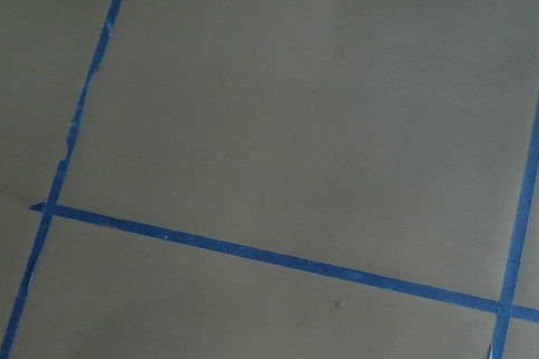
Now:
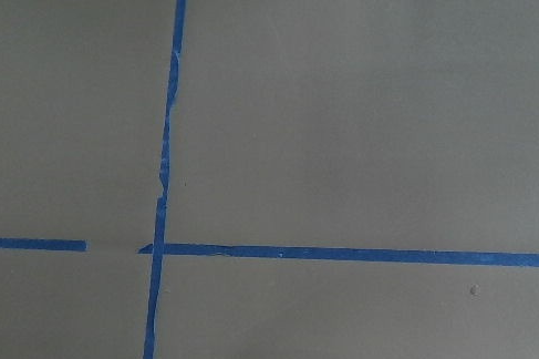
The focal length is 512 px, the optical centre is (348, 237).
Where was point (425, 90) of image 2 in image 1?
[333, 108]
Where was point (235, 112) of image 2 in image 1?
[152, 92]
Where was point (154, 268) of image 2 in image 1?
[41, 227]
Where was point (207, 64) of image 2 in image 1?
[136, 42]
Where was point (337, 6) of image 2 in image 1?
[269, 13]
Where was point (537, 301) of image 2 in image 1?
[393, 324]
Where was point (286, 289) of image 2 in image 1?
[164, 271]
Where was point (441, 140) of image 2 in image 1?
[337, 157]
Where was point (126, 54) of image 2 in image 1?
[61, 16]
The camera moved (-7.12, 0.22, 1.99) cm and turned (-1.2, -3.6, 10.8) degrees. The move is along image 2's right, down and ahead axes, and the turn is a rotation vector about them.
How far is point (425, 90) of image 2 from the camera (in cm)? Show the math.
In image 1: (333, 108)
Lens distortion: small
Without the rotation = (333, 108) rotated by (1.2, 3.6, -10.8) degrees = (340, 99)
Shift in x = 340 - 425 = -85 px
Pixels from centre = 340 - 348 = -8 px
Depth = (focal length * move right - pixels from centre * move ahead) / shift = (512 * (-7.12) - (-8) * 1.99) / (-85) = (-3645.44 - (-15.92)) / (-85) = -3629.52 / (-85) = 42.7 cm
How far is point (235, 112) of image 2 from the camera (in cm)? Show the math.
In image 1: (152, 92)
Lens distortion: small
Without the rotation = (152, 92) rotated by (1.2, 3.6, -10.8) degrees = (163, 120)
Shift in x = 163 - 235 = -72 px
Pixels from centre = 163 - 348 = -185 px
Depth = (focal length * move right - pixels from centre * move ahead) / shift = (512 * (-7.12) - (-185) * 1.99) / (-72) = (-3645.44 - (-368.15)) / (-72) = -3277.29 / (-72) = 45.5 cm
